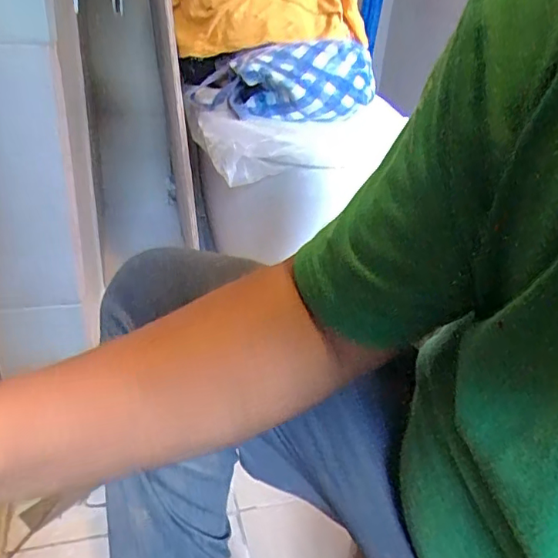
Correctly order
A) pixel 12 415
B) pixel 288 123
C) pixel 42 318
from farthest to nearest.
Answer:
1. pixel 288 123
2. pixel 42 318
3. pixel 12 415

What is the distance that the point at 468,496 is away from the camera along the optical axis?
299 millimetres

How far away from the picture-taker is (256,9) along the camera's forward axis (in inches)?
37.61

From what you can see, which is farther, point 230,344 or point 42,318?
point 42,318

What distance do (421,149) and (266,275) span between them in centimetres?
12.9

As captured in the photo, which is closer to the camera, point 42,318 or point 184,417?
point 184,417

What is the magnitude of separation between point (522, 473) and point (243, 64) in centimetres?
79.1

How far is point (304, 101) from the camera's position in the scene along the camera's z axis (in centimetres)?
85.5

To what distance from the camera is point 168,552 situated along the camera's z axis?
0.51 metres

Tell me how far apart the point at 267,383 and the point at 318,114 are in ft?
2.07

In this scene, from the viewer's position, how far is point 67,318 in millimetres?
737

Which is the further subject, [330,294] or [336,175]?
[336,175]

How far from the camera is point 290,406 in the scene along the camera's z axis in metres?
0.34

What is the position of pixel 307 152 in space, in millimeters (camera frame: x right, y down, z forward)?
(45, -198, 860)

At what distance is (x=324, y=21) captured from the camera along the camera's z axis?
960mm

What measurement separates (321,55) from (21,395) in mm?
740

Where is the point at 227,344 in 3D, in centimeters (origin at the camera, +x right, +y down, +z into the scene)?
(-3.1, 4.0, 33.1)

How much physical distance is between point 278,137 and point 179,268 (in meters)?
0.34

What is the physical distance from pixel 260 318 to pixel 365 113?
0.66 metres

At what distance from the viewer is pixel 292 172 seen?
88.1 centimetres

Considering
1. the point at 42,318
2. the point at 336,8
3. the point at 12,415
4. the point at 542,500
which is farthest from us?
the point at 336,8

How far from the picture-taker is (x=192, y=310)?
0.34m

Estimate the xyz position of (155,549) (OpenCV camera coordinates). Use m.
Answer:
(-0.116, 0.253, 0.513)
